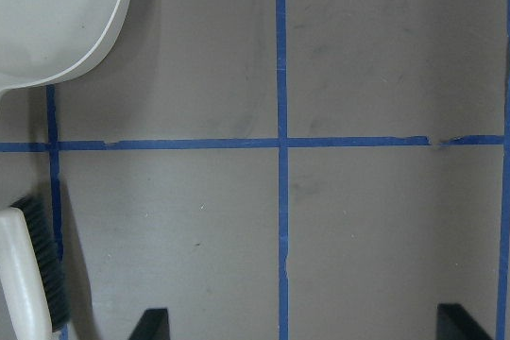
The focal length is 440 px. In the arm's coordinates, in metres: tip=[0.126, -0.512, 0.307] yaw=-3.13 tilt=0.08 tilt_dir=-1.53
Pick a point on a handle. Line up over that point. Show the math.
Handle: at (6, 224)
Where the gripper would land: (284, 206)
Offset right in the image ~ -0.264 m
Offset up in the image ~ -0.002 m
Image right, in the arm's axes = (cos(yaw), sin(yaw)) = (cos(-3.13), sin(-3.13)) = (-1.000, -0.012)
Image up, in the arm's axes = (-sin(yaw), cos(yaw)) = (0.012, -1.000)
Move = offset right * image right + offset up * image up = -0.264 * (-1.000, -0.012) + (-0.002) * (0.012, -1.000) = (0.264, 0.005) m
Goal = tip + move = (0.126, -0.512) + (0.264, 0.005) = (0.390, -0.507) m
Length of the move = sqrt(0.264**2 + 0.005**2) = 0.264 m
Lined up before the move (within 0.02 m)? 0.264 >= 0.02, so no
